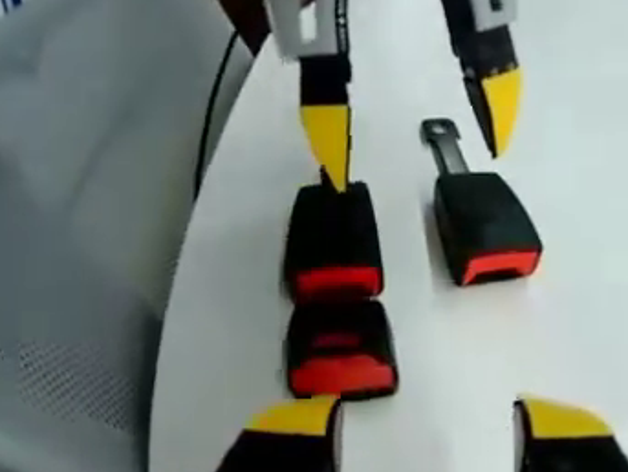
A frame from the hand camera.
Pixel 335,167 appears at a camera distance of 0.174 meters.
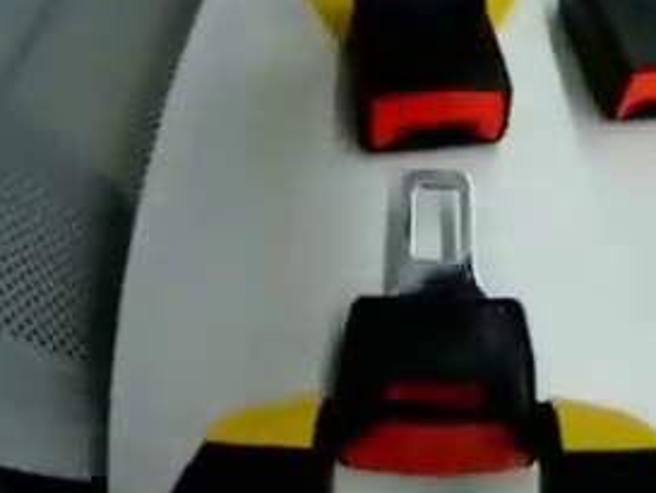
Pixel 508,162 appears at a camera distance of 0.165 meters.
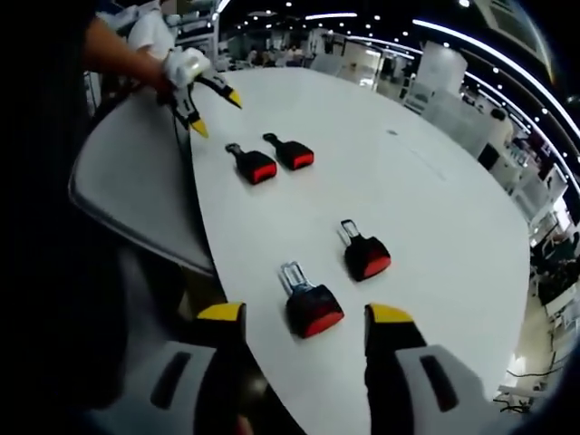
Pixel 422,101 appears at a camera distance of 2.136 meters.
